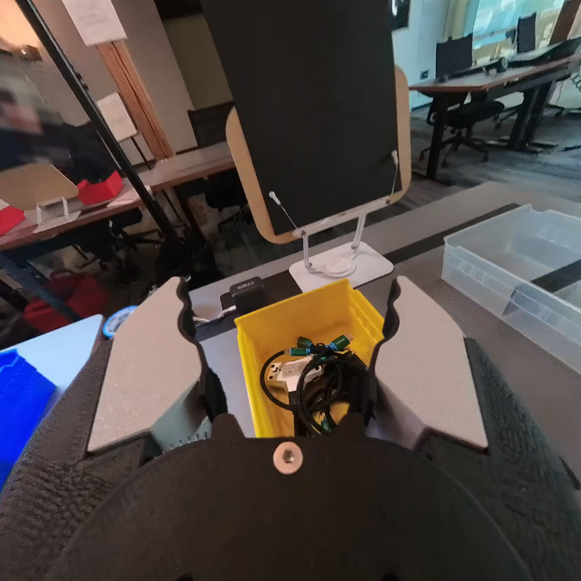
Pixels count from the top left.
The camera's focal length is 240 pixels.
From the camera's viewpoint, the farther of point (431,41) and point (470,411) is point (431,41).
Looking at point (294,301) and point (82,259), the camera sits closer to point (294,301).
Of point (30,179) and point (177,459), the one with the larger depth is point (30,179).
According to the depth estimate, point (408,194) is 2.3 m from the camera.
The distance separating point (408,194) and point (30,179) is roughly 2.7 m.
